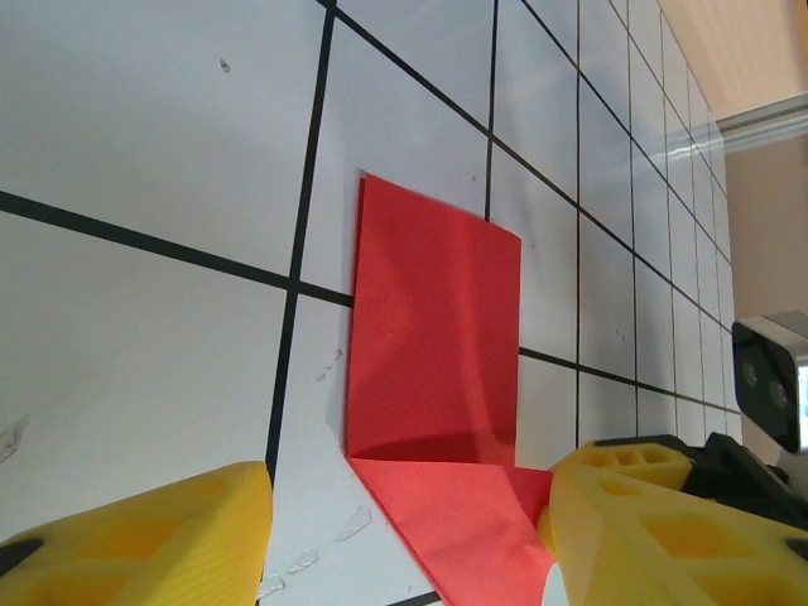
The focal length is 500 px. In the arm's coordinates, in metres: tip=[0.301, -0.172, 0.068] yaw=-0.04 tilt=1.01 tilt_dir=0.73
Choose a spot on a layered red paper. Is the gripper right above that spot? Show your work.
Layered red paper: at (431, 415)
Where the gripper would land: (240, 459)
Error right in the picture ≈ 0.079 m
Error up in the picture ≈ 0.009 m
Picture right, in the arm's axes = (cos(yaw), sin(yaw)) = (cos(-0.04), sin(-0.04)) = (0.999, -0.040)
Picture up, in the arm's axes = (-sin(yaw), cos(yaw)) = (0.040, 0.999)
Move = error right · picture right + error up · picture up = 0.079 · (0.999, -0.040) + 0.009 · (0.040, 0.999) = (0.079, 0.006) m
Goal = tip + move = (0.301, -0.172) + (0.079, 0.006) = (0.380, -0.166) m
Length of the move = √(0.079² + 0.006²) = 0.079 m
Lined up (within 0.02 m)? 0.079 ≥ 0.02, so no
